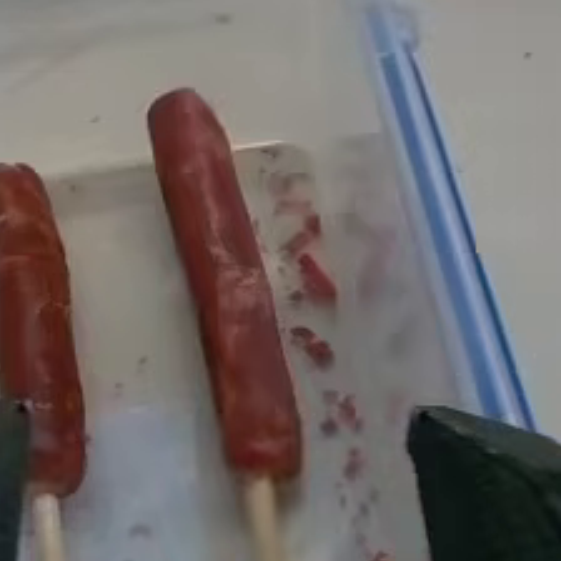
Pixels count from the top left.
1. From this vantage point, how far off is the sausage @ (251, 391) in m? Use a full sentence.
The picture puts the sausage @ (251, 391) at a depth of 0.176 meters.
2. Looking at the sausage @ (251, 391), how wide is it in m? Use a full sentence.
From the image, the width of the sausage @ (251, 391) is estimated at 0.015 meters.
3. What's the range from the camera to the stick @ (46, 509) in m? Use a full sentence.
The stick @ (46, 509) appears at a camera distance of 0.179 meters.
